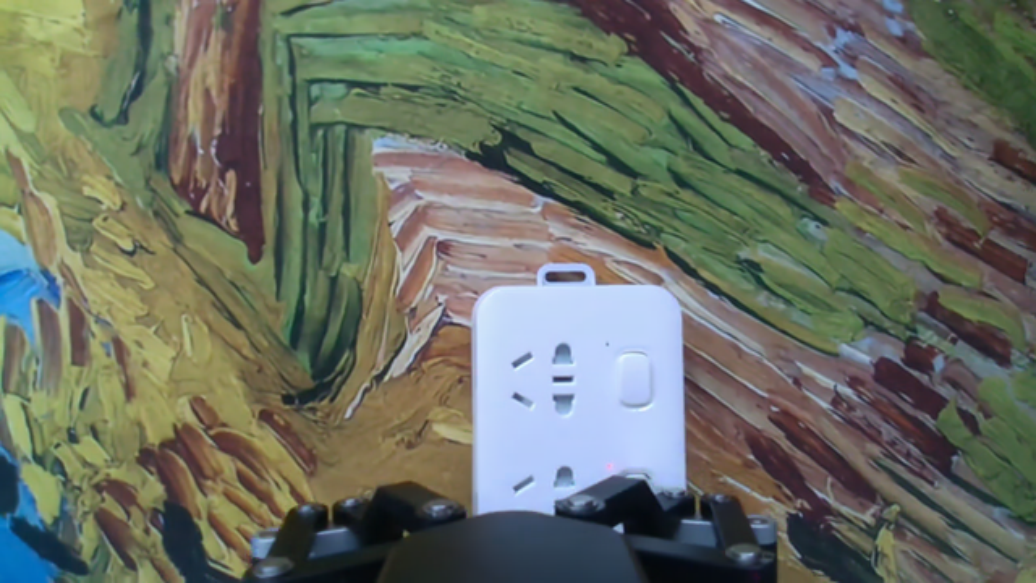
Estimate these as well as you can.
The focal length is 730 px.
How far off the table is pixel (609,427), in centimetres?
3.0
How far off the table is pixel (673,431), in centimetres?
2.9
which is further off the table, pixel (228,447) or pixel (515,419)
pixel (515,419)
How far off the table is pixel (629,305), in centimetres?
2.9
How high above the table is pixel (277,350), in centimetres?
0.0
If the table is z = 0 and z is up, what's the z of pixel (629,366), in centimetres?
3.0
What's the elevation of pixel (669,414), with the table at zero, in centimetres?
2.9
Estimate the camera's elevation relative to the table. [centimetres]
27.3
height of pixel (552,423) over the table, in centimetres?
3.0
